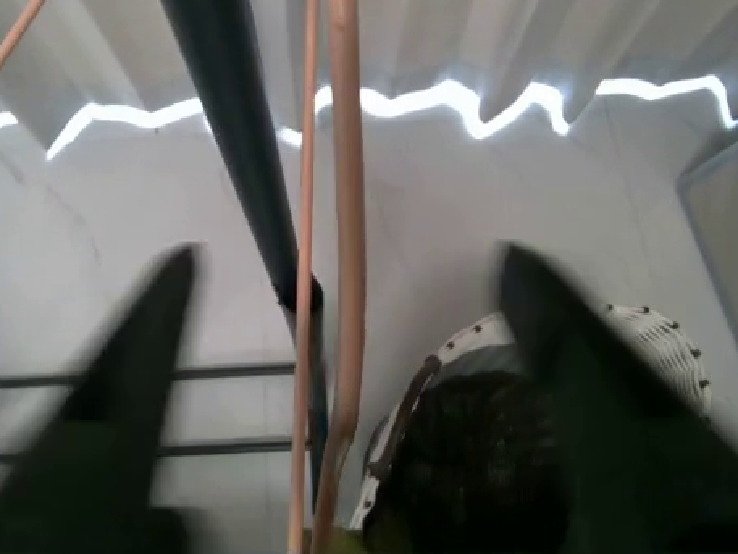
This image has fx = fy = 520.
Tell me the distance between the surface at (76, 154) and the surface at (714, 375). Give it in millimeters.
1408 mm
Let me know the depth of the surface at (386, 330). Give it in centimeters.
105.9 cm
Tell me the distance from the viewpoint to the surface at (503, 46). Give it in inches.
41.3 in
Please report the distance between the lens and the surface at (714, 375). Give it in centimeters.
108.7 cm
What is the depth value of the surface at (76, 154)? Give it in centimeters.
112.4 cm
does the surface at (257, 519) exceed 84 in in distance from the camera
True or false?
False
